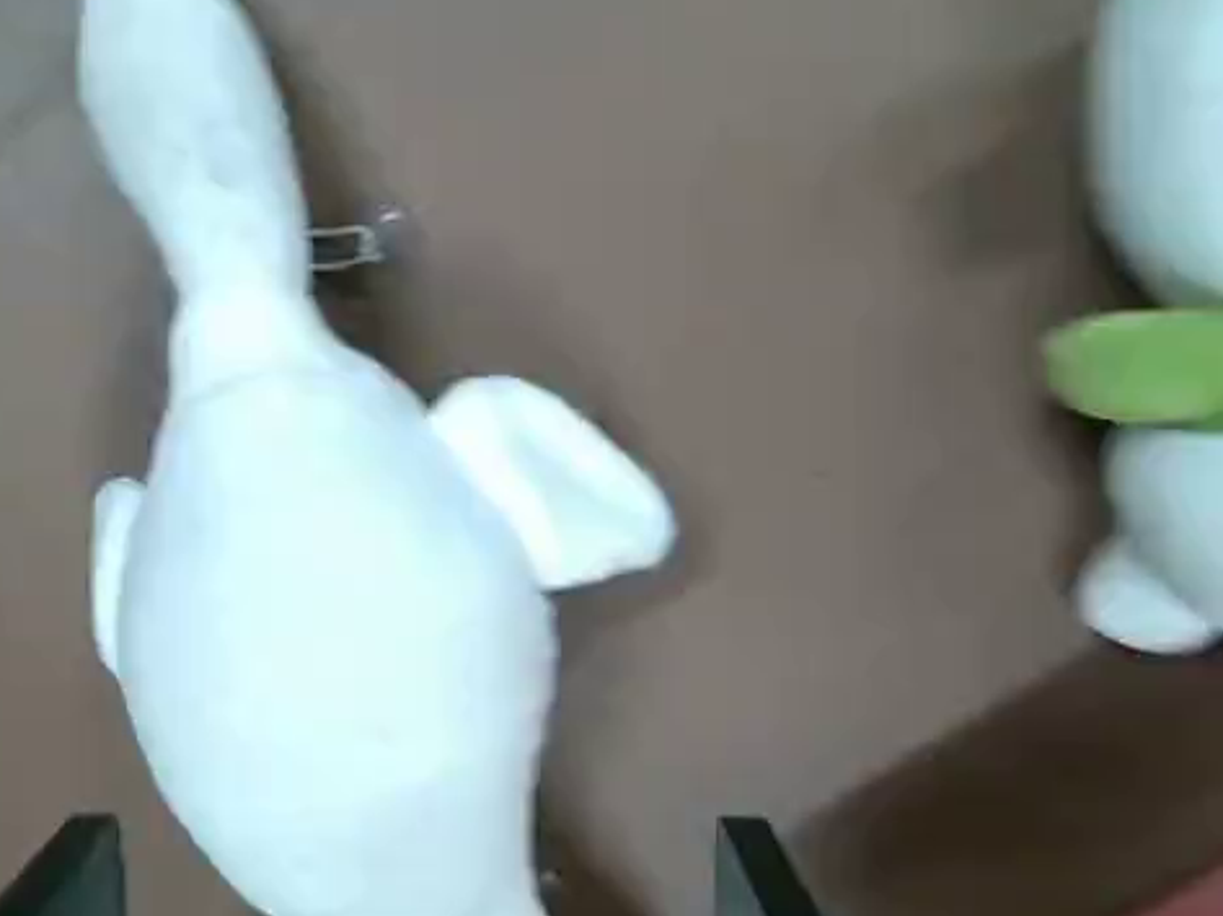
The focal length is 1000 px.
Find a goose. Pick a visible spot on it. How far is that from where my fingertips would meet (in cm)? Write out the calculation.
Where the fingertips would meet: at (426, 826), depth ≈ 15.6 cm
Goose: at (327, 681), depth ≈ 21.5 cm
Forward = object depth − fingertip depth = 21.5 − 15.6 = 5.9 cm
Right of the fingertips ≈ -2.5 cm
Down from the fingertips ≈ -1.0 cm
Straight-line distance = √(forward² + right² + down²) = √(5.9² + (-2.5)² + (-1.0)²) = 6.5 cm
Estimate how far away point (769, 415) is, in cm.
29.6
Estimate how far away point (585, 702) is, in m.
0.306
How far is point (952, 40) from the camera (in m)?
0.284
